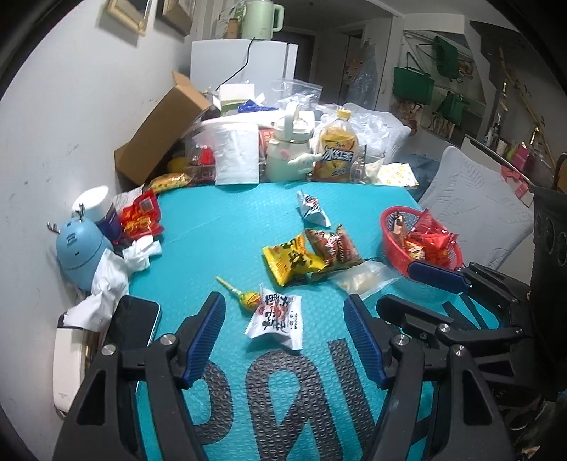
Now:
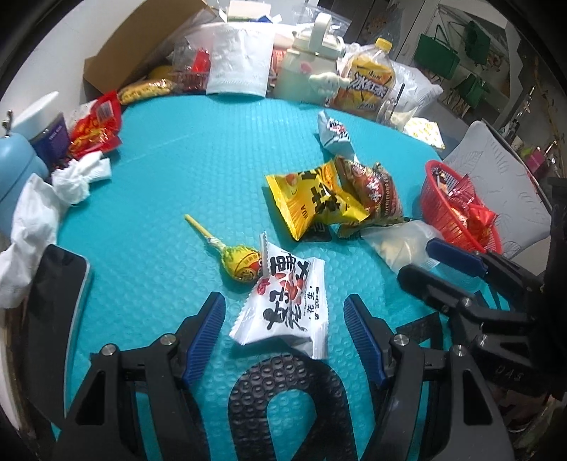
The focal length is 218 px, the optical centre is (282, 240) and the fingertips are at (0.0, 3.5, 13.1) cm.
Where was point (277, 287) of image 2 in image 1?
[269, 309]
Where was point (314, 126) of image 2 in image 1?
[296, 201]
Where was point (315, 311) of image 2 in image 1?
[295, 324]
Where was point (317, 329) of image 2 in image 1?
[295, 334]
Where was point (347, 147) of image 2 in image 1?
[319, 216]
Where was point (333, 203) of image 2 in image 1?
[301, 261]
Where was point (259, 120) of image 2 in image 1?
[256, 204]
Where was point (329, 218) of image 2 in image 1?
[302, 270]
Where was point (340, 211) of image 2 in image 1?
[307, 265]
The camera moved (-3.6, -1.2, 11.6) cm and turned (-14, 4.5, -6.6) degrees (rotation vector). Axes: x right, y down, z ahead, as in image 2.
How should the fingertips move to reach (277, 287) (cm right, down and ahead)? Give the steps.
Match in image 1: (269, 309)
Lens distortion: too large to triangulate
Estimated depth ≈ 12.3 cm
Right of the camera = (x - centre x) * depth / focal length = (277 - 282) * 12.3 / 218 = -0.3 cm
Down from the camera = (y - centre y) * depth / focal length = (287 - 240) * 12.3 / 218 = 2.7 cm
Offset = (right, down, depth) - fingertips = (-0.3, 2.7, 12.3) - (0.0, 3.5, 13.1) = (-0.3, -0.8, -0.8) cm
If I closed now, would that point be between the fingertips? yes
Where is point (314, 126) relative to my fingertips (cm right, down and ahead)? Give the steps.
Match in image 1: (296, 201)
Lens distortion: too large to triangulate
Estimated depth ≈ 28.2 cm
Right of the camera ≈ 4.5 cm
Down from the camera ≈ -16.5 cm
Offset = (right, down, depth) - fingertips = (4.5, -16.5, 28.2) - (0.0, 3.5, 13.1) = (4.5, -20.0, 15.1) cm
If I closed now, would that point be between the fingertips? no
